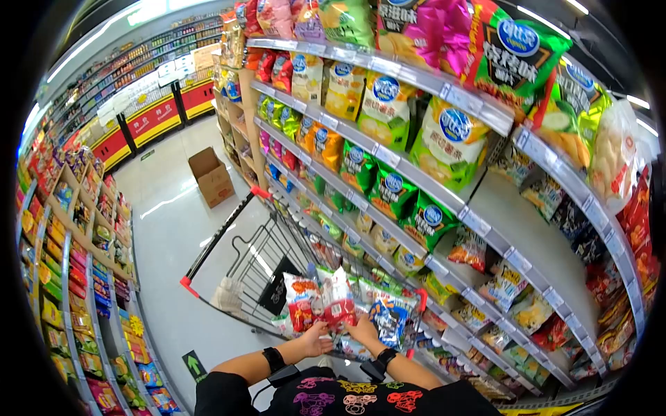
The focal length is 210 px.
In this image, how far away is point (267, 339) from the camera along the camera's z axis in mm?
1185

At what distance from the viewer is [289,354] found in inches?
15.20

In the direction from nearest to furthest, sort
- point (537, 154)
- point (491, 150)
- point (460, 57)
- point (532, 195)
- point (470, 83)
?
1. point (537, 154)
2. point (470, 83)
3. point (460, 57)
4. point (532, 195)
5. point (491, 150)

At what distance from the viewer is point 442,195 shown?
0.515 meters

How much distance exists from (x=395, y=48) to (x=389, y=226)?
57.9cm

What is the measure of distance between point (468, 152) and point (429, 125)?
0.380 ft

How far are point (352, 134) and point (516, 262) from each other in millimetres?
607

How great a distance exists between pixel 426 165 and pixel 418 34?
1.078 feet

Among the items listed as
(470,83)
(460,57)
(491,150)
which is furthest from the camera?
(491,150)

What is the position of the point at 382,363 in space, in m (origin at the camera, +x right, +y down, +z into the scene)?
(0.103, 0.380, 0.413)

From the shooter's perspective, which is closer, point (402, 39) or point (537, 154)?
point (537, 154)

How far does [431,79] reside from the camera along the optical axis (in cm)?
37.6

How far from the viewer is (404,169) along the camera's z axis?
568mm

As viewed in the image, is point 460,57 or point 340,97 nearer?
point 460,57

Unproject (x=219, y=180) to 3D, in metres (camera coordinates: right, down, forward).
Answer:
(-1.122, -0.252, 1.748)

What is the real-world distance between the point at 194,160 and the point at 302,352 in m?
2.076

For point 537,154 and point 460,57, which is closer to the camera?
point 537,154

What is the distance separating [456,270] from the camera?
0.619 m

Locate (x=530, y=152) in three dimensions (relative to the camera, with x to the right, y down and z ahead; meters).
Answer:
(0.367, -0.106, 0.279)

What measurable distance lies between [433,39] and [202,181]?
1896mm

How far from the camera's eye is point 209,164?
1.885 metres

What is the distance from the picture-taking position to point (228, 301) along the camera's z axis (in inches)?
22.47

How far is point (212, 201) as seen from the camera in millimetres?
1768
